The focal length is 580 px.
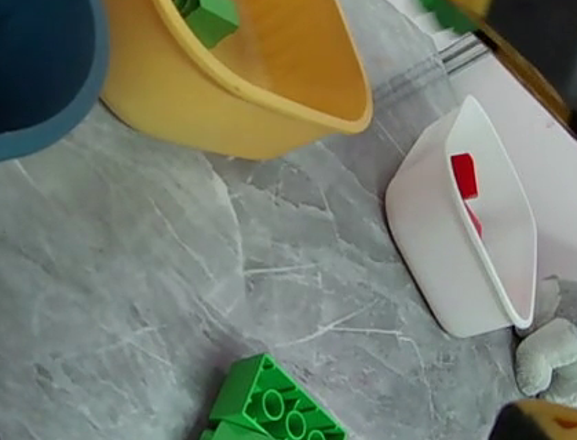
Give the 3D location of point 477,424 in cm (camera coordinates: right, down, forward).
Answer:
(15.7, 17.1, 43.9)

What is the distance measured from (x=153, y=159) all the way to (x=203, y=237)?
4.2 cm

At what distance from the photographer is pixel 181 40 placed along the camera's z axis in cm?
19.7

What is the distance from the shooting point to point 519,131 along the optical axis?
2.556 ft

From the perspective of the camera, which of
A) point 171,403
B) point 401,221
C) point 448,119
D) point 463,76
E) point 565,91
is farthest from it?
point 463,76

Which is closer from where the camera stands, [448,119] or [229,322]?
[229,322]

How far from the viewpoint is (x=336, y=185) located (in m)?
0.39

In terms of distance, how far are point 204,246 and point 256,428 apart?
0.09m

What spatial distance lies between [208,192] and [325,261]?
0.309 feet

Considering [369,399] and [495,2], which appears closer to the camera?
[495,2]

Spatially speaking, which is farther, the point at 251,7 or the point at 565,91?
the point at 251,7

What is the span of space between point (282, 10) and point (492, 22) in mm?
224

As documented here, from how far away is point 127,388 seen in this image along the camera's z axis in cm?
20.2

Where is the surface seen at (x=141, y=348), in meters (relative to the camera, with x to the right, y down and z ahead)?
(-0.056, 0.050, 0.214)

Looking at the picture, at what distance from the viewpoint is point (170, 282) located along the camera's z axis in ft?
0.78

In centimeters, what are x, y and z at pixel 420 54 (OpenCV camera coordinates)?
(17.2, -20.8, 71.2)

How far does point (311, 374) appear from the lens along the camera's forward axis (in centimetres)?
29.3

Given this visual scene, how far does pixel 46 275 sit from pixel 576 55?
184 millimetres

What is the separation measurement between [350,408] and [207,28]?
0.22 m

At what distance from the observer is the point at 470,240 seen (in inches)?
15.07

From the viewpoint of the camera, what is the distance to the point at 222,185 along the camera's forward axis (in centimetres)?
29.0

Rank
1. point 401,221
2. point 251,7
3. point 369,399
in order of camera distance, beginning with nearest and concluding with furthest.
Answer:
point 369,399 → point 251,7 → point 401,221

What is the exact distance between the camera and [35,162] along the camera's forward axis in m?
0.20
